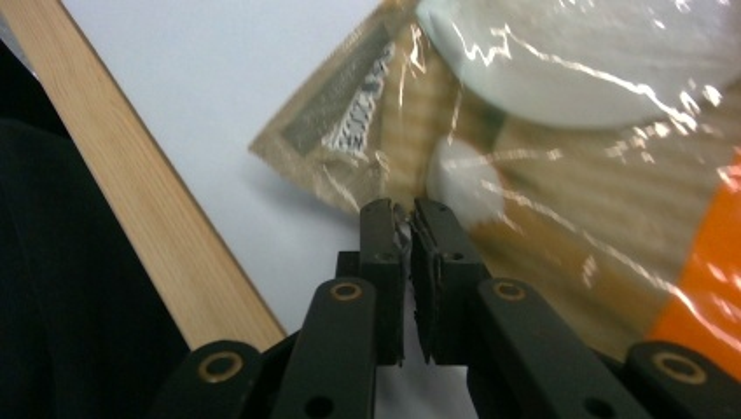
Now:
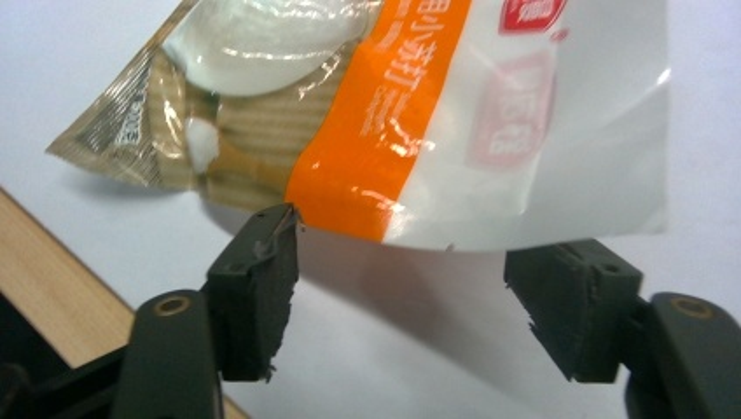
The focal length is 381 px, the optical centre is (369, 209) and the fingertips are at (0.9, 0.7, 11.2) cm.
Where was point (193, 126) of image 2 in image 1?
[452, 153]
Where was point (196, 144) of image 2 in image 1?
[459, 185]
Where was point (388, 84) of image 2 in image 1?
out of view
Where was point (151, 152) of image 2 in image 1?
[374, 170]
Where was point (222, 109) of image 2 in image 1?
[507, 137]
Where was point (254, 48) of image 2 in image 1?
[572, 51]
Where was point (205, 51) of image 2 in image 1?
[494, 39]
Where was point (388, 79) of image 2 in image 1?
out of view
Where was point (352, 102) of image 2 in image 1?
out of view
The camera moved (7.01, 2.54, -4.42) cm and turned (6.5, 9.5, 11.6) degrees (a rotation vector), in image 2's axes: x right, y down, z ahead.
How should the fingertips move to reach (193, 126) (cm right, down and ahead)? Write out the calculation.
In image 1: (452, 153)
Lens distortion: small
With the camera's turn undone = (452, 153) rotated by (-6.5, -9.5, -11.6) degrees = (379, 188)
Parallax in x = 379 - 193 = 186 px
Pixels from centre = 379 - 369 = 10 px
Depth = (focal length · move right - pixels from centre · move ahead) / parallax = (381 · 7.01 - 10 · (-4.42)) / 186 = (2670.81 - (-44.2)) / 186 = 2715.01 / 186 = 14.6 cm
Right of the camera = (x - centre x) · depth / focal length = (193 - 369) · 14.6 / 381 = -6.7 cm
Down from the camera = (y - centre y) · depth / focal length = (126 - 209) · 14.6 / 381 = -3.2 cm
From the fingertips = (right, down, depth) - fingertips = (-6.7, -3.2, 14.6) - (0.9, 0.7, 11.2) = (-7.6, -3.9, 3.4) cm
Is that point where the fingertips would close? no
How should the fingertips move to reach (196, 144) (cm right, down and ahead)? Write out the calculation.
In image 1: (459, 185)
Lens distortion: small
With the camera's turn undone = (459, 185) rotated by (-6.5, -9.5, -11.6) degrees = (392, 217)
Parallax in x = 392 - 196 = 196 px
Pixels from centre = 392 - 369 = 23 px
Depth = (focal length · move right - pixels from centre · move ahead) / parallax = (381 · 7.01 - 23 · (-4.42)) / 196 = (2670.81 - (-101.66)) / 196 = 2772.47 / 196 = 14.1 cm
Right of the camera = (x - centre x) · depth / focal length = (196 - 369) · 14.1 / 381 = -6.4 cm
Down from the camera = (y - centre y) · depth / focal length = (144 - 209) · 14.1 / 381 = -2.4 cm
From the fingertips = (right, down, depth) - fingertips = (-6.4, -2.4, 14.1) - (0.9, 0.7, 11.2) = (-7.3, -3.1, 2.9) cm
Is that point where the fingertips would close? no
